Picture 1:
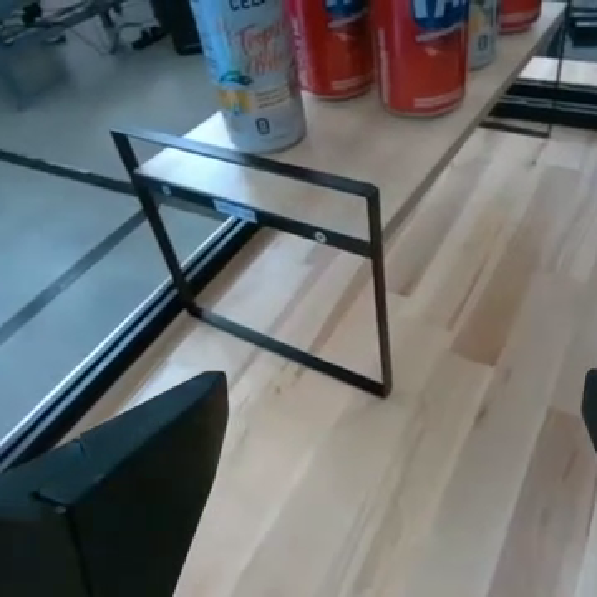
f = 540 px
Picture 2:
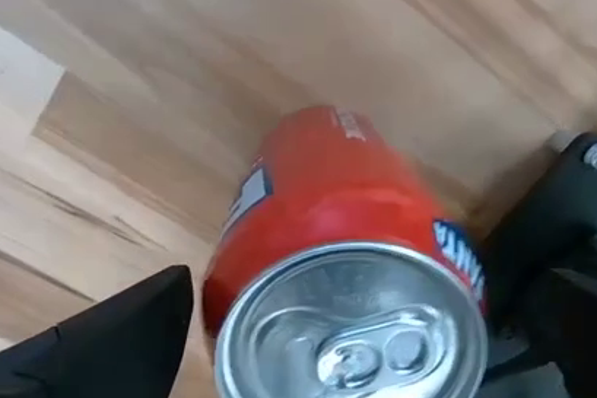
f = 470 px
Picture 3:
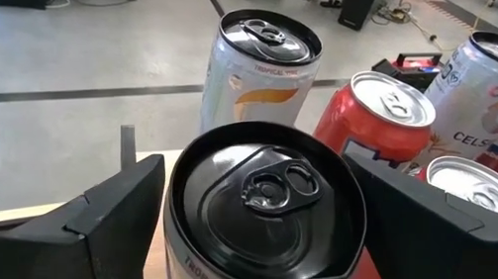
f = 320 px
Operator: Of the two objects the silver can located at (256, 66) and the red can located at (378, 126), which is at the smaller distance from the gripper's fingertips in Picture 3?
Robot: silver can
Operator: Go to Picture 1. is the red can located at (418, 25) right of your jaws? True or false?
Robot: True.
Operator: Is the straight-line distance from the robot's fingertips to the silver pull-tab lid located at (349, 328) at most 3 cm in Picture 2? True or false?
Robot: True.
